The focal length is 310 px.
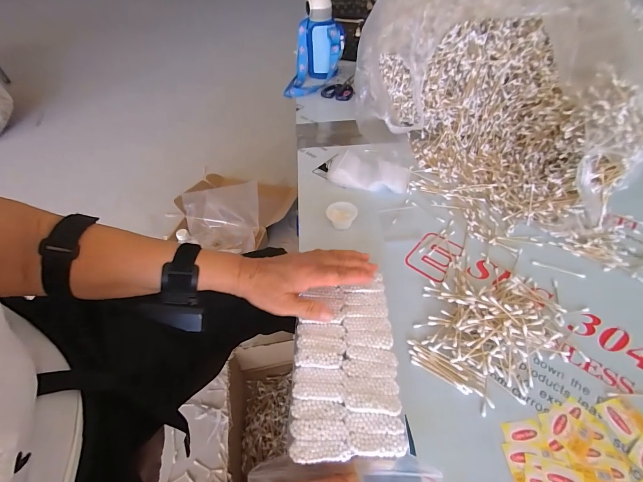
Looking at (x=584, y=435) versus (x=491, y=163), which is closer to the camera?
(x=584, y=435)

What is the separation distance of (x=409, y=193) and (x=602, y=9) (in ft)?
1.54

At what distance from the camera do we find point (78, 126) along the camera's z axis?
174.6 centimetres

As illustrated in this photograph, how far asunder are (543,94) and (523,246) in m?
0.34

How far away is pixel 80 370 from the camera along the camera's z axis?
0.30 m

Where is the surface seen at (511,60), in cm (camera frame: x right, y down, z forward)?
(38.0, -36.2, 61.9)

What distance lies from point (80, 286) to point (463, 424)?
437mm

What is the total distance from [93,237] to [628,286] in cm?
69.8

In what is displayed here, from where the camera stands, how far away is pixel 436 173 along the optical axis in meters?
0.64

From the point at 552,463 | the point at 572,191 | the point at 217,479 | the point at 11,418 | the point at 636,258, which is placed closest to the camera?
the point at 11,418

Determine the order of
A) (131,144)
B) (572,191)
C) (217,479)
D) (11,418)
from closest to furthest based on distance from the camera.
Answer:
(11,418) < (572,191) < (217,479) < (131,144)

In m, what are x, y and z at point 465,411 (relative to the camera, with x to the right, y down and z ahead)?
(0.171, 0.202, 0.367)

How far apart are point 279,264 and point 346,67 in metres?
0.98

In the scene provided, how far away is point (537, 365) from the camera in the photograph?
0.39 meters

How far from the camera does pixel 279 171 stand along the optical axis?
6.755 ft

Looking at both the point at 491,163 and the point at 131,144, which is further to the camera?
the point at 131,144

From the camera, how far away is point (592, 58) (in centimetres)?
64.5

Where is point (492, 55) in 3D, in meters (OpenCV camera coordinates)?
(0.344, -0.373, 0.623)

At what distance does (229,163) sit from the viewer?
2.04 m

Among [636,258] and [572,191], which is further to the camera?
[572,191]

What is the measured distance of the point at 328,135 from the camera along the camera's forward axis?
0.78 metres

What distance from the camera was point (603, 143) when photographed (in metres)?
0.47

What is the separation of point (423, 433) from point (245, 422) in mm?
534
